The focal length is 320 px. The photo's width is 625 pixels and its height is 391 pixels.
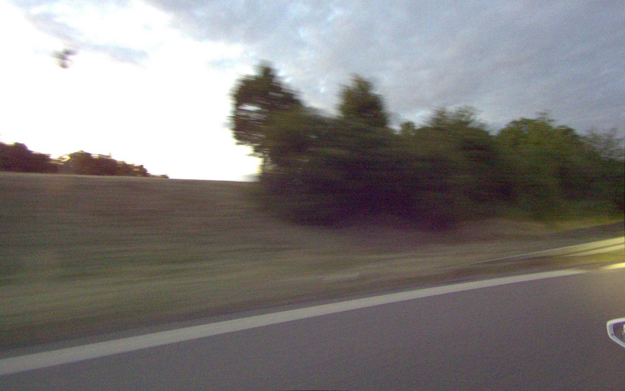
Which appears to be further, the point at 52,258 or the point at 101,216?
the point at 101,216

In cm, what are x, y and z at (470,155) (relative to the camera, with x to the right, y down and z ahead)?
(780, -205, 1603)

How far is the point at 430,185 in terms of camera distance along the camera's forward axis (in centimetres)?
1114

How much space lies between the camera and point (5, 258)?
5.71 m

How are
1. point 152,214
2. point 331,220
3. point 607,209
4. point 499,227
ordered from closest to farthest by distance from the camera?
1. point 152,214
2. point 331,220
3. point 499,227
4. point 607,209

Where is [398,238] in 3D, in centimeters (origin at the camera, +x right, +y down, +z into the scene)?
(270, 125, 1035)

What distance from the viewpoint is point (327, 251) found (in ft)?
27.8

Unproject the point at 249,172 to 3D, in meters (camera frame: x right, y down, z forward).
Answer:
(-2.25, -0.82, 11.00)

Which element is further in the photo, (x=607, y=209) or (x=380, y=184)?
(x=607, y=209)

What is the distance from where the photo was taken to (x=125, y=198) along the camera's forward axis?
29.1 feet

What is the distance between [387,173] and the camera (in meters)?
10.7

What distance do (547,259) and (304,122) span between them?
747 centimetres

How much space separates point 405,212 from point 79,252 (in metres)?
10.4

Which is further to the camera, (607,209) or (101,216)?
(607,209)

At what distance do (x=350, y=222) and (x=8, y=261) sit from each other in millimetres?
8190

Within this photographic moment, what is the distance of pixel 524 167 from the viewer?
16408mm

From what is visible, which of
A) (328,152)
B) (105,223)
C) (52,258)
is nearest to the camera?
(52,258)

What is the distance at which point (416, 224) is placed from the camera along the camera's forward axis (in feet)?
37.9

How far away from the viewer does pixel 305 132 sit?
1109 centimetres

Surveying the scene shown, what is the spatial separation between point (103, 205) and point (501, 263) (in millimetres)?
9675

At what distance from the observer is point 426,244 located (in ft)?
33.6

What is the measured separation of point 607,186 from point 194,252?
74.8ft

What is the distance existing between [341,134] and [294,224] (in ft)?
10.7
